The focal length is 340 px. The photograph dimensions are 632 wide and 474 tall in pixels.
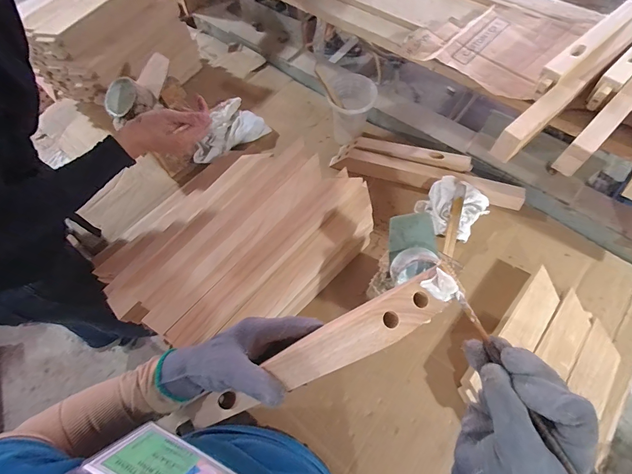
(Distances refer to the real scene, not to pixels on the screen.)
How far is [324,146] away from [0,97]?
636 millimetres

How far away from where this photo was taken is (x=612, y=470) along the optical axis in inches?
45.05

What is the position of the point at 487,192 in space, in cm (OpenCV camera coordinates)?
(38.2, -9.9, 74.9)

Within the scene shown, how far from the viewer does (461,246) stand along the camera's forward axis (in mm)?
736

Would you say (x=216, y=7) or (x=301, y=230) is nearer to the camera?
(x=301, y=230)

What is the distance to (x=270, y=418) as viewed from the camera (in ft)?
2.052

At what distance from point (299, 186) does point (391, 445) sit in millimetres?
501

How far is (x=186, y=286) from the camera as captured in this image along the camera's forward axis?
594 mm

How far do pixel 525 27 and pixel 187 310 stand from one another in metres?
0.824

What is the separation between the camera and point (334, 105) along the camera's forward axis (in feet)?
2.582

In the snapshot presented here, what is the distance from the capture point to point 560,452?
21.9cm

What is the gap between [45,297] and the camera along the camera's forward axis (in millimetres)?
678

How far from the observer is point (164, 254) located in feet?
2.137

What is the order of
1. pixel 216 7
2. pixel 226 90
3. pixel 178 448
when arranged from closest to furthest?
pixel 178 448, pixel 226 90, pixel 216 7

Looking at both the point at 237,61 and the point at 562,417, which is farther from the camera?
the point at 237,61

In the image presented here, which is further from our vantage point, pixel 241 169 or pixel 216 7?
pixel 216 7

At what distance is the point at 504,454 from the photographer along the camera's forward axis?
219 millimetres

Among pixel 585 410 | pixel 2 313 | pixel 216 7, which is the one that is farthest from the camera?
pixel 216 7

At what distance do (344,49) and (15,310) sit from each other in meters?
2.066

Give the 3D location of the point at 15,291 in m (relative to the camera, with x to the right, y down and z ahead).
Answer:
(-0.557, 0.101, 0.621)

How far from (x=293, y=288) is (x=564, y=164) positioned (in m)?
0.462

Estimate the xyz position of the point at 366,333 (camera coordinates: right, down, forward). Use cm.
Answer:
(3.6, 6.9, 24.2)

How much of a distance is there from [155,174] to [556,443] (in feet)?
3.060
